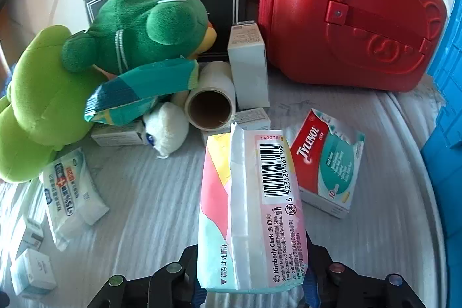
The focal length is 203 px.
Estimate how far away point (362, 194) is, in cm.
18.2
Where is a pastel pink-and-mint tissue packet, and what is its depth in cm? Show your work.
Pixel: (250, 211)
Edge pixels: (200, 208), (301, 209)
Size in the image = √((301 - 200)² + (209 - 208)²) = 101 px
True size ≈ 4.2 cm
Depth = focal length × true size / size in the image = 203 × 4.2 / 101 = 8.4 cm
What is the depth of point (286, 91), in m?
0.254
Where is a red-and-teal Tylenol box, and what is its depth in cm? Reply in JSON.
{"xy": [329, 162], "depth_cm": 17.8}
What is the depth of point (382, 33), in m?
0.173
